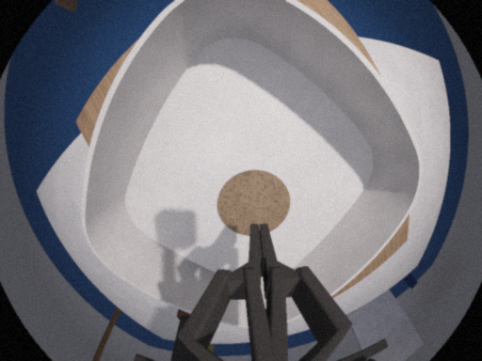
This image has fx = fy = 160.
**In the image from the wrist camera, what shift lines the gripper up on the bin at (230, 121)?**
That's 1.1 in to the left and 3.3 in up.

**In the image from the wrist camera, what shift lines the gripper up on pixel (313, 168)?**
That's 2.9 in to the right and 1.3 in up.

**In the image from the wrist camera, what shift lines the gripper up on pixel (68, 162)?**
That's 13.0 in to the left and 2.1 in up.

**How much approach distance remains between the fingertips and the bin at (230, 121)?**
3.0 in along the approach axis.

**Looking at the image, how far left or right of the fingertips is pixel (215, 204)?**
Roughly 1.9 in to the left.

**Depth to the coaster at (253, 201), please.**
Roughly 7.5 in.

